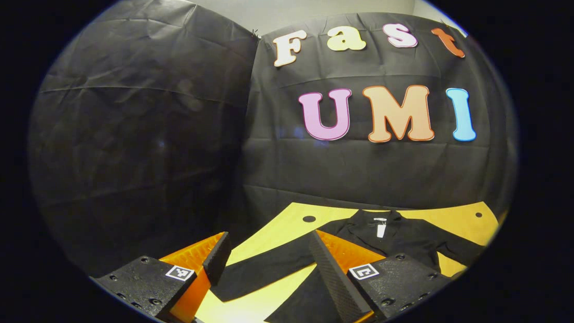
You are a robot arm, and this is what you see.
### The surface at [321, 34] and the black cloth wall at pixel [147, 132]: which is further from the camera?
surface at [321, 34]

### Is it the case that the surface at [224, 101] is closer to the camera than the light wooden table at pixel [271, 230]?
Nope

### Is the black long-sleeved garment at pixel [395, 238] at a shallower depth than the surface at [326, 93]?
Yep

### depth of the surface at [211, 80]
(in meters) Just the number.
0.690

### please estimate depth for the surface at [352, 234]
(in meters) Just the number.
0.482

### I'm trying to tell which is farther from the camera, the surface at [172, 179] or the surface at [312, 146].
surface at [312, 146]

